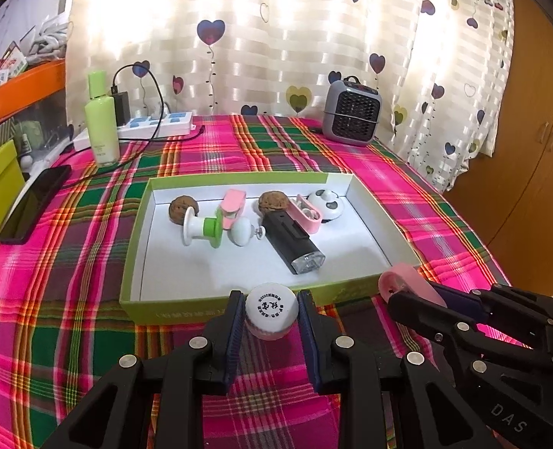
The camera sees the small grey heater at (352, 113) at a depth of 41.6 centimeters.
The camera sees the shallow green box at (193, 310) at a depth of 13.7 centimeters.
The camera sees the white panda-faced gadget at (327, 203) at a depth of 25.1 centimeters.
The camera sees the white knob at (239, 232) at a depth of 20.2 centimeters.
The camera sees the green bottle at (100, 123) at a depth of 24.8 centimeters.
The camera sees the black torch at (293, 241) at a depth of 19.9 centimeters.
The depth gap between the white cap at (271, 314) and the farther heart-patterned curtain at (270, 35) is 31.9 centimeters.
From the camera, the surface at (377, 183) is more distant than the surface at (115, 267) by 18.2 centimeters.
